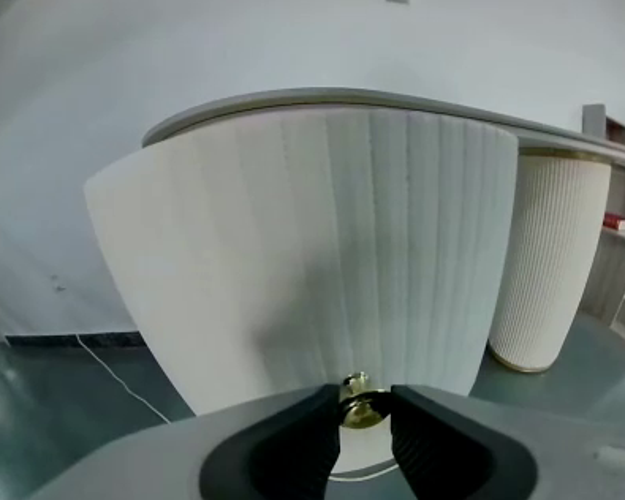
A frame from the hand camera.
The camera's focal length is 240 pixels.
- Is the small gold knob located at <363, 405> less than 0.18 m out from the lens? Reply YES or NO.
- YES.
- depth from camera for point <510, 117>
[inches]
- 10.4 in from the camera.
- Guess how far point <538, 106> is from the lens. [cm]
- Its depth is about 68.5 cm.
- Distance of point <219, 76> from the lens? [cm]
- Somewhere near 74.5 cm.
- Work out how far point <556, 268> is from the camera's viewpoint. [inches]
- About 17.7 in from the camera.
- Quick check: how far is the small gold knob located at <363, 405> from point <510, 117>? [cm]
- That's roughly 42.4 cm.
